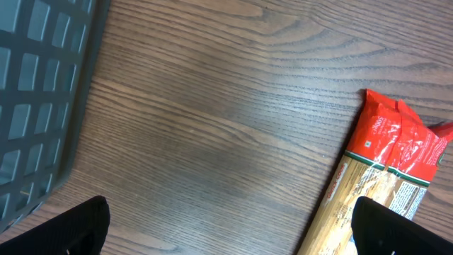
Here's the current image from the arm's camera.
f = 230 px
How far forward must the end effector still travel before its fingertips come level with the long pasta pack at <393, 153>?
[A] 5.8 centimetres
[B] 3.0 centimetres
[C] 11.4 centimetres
C
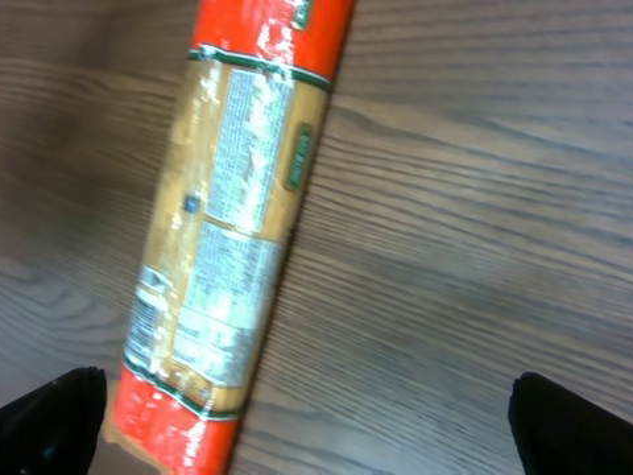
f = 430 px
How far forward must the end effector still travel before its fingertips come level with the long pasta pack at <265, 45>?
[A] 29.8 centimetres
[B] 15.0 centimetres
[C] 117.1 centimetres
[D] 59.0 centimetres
B
